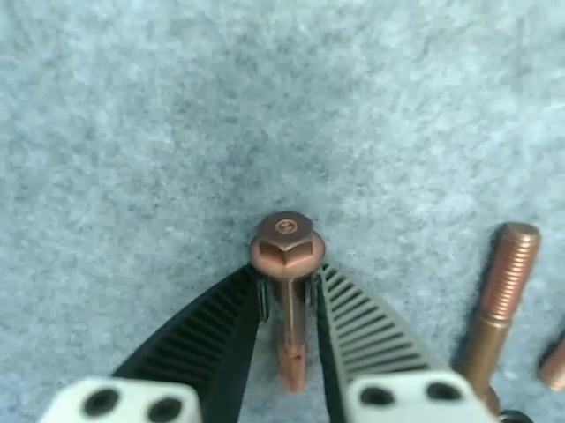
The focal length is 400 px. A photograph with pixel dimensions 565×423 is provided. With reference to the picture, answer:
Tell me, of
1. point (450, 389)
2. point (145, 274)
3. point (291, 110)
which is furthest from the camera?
point (145, 274)

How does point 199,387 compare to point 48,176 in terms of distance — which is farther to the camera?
point 48,176

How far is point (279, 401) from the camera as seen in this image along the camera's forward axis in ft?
0.515

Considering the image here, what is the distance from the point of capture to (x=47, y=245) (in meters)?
0.124

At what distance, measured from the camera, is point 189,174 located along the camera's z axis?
0.353 ft

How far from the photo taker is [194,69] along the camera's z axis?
9.3cm

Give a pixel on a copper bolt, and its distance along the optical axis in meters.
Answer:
(288, 247), 0.097 meters

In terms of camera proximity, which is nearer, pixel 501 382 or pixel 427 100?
pixel 427 100

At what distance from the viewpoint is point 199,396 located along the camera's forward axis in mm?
80

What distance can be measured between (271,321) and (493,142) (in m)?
0.084

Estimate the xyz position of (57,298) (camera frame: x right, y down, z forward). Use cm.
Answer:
(-7.6, 3.0, 13.6)

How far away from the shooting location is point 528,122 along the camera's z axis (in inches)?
3.70

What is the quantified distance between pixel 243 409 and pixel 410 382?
0.105 metres

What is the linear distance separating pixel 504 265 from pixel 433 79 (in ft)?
0.180

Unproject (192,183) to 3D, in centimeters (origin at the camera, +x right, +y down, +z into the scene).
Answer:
(-2.5, -0.7, 10.9)

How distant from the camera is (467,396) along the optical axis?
0.073m

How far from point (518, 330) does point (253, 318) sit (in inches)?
3.35

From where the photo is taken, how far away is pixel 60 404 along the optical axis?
7.1 centimetres
